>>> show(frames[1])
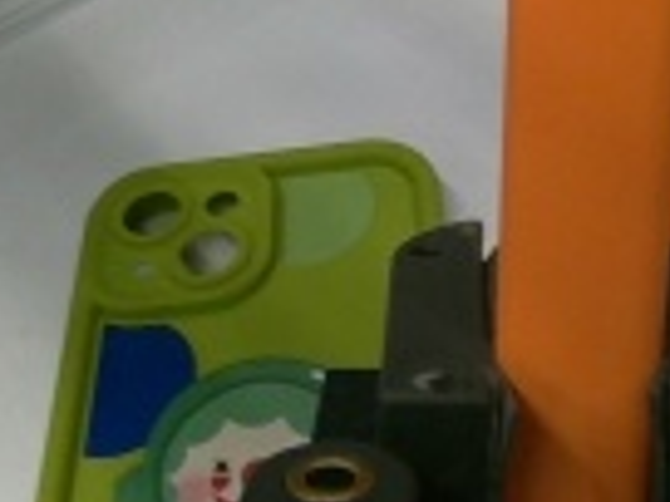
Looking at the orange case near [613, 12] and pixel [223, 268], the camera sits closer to the orange case near [613, 12].
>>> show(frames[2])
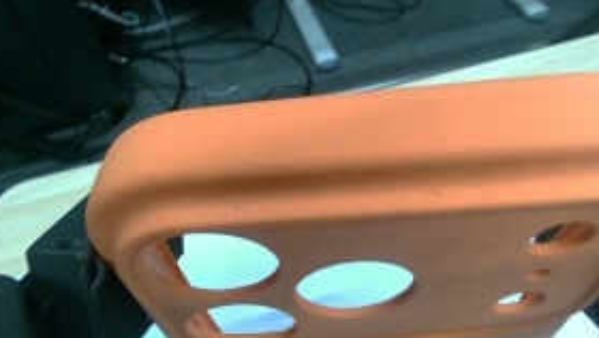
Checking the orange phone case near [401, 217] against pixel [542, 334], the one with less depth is the orange phone case near [401, 217].
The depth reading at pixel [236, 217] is 56 mm.
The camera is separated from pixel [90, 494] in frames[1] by 190 mm.
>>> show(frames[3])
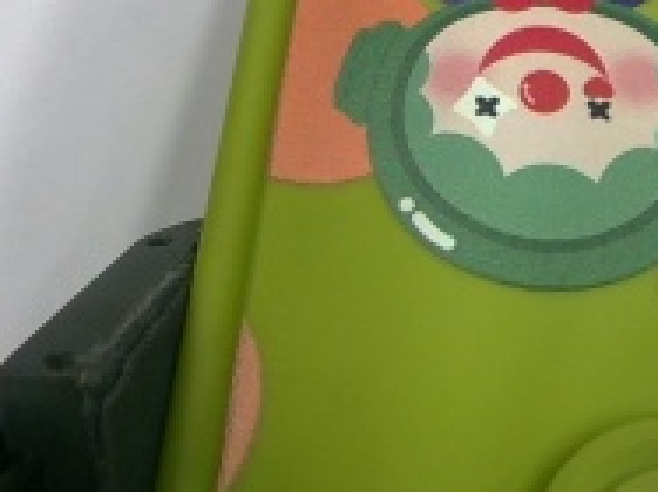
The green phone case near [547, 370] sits 67 mm from the camera.
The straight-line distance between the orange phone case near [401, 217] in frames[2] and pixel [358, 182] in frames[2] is 7 mm.
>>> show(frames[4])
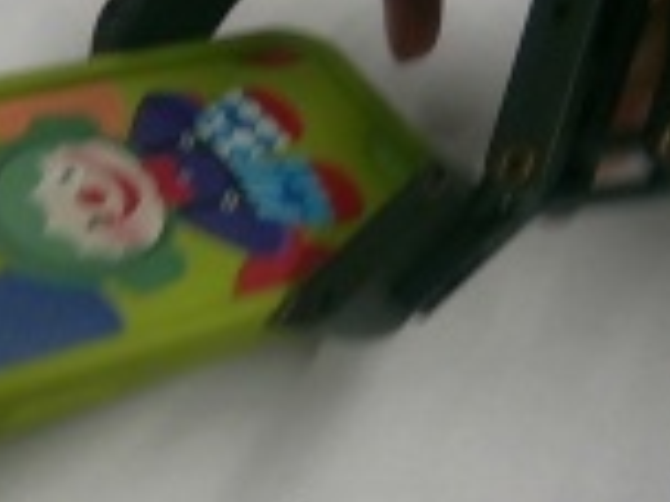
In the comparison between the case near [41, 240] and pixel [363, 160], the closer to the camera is the case near [41, 240].
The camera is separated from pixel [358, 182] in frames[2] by 54 mm.
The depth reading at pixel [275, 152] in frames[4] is 198 mm.
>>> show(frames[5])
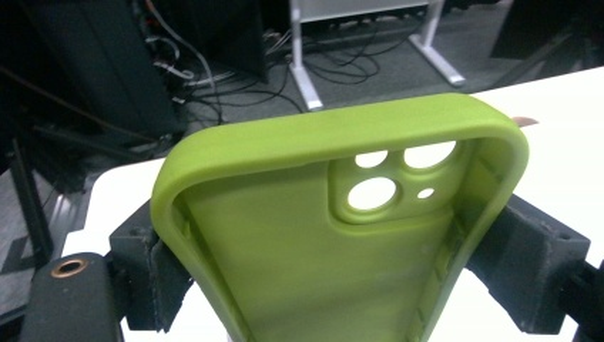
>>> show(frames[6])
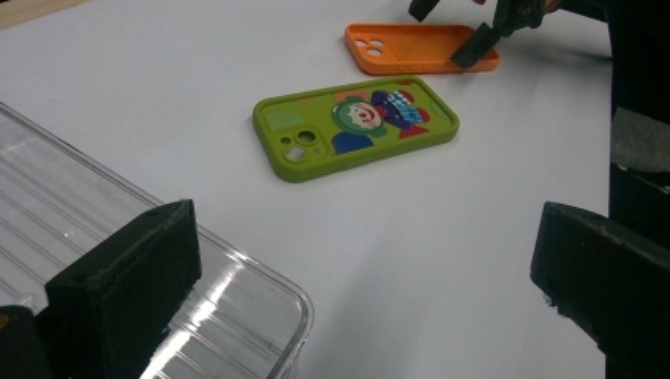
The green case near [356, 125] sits 253 mm from the camera.
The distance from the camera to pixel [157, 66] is 286 mm.
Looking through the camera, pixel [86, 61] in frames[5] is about 1009 mm away.
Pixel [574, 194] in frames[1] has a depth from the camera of 68 mm.
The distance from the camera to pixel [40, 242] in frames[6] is 181 mm.
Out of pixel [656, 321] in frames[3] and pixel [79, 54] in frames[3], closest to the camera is pixel [656, 321] in frames[3].
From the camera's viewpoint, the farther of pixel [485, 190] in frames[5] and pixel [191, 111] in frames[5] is pixel [191, 111] in frames[5].
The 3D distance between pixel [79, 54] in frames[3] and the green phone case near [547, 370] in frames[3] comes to 168 mm.
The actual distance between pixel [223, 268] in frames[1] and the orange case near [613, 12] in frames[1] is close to 159 mm.
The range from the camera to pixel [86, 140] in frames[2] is 1308 mm.
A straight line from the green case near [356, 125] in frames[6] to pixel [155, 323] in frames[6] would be 206 mm long.
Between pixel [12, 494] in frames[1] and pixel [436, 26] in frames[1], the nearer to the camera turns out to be pixel [12, 494] in frames[1].
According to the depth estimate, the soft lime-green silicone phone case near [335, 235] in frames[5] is 83 mm from the camera.
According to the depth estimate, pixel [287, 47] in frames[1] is 280 mm from the camera.
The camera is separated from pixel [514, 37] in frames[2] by 1440 mm.
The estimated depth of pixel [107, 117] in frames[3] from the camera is 196 mm.
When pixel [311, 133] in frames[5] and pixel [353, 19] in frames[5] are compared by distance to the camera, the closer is pixel [311, 133] in frames[5].
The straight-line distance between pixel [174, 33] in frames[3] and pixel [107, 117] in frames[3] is 28 mm.
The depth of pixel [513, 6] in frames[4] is 311 mm.
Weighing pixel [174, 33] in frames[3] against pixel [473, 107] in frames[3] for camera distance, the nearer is pixel [473, 107] in frames[3].
